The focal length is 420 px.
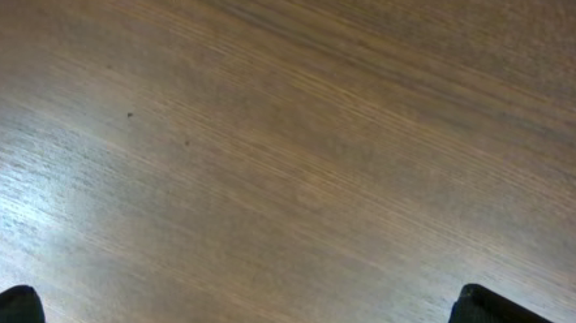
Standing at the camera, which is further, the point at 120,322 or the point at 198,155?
the point at 120,322

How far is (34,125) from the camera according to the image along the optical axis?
0.273 meters

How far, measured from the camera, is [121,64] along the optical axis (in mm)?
256

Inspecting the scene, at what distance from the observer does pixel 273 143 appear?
0.858 ft

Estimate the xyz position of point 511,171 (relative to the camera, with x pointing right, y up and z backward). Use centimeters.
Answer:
(12.8, -0.6, -25.3)

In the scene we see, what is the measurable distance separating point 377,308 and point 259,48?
18.4cm

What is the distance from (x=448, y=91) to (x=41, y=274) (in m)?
0.311

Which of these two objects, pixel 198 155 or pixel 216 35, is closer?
pixel 216 35

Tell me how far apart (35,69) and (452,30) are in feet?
0.837

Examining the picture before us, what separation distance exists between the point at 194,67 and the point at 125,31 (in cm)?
4.8

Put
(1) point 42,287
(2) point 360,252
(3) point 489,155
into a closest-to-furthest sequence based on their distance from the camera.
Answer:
(3) point 489,155
(2) point 360,252
(1) point 42,287

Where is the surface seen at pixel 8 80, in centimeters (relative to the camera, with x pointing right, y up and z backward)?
(-18.7, 5.4, -26.6)

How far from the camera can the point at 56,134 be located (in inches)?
10.77

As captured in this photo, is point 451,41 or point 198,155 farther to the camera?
point 198,155

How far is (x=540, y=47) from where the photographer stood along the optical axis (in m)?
0.233

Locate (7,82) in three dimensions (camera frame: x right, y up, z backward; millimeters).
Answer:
(-188, 53, -266)

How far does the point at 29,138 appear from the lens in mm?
277

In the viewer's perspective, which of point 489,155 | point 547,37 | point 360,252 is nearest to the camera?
point 547,37

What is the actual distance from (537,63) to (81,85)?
26.8 centimetres

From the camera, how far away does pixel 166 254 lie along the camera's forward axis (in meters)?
0.292

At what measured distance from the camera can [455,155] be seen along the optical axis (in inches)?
9.97

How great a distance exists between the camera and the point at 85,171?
0.279 metres

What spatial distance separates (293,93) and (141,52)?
0.318ft
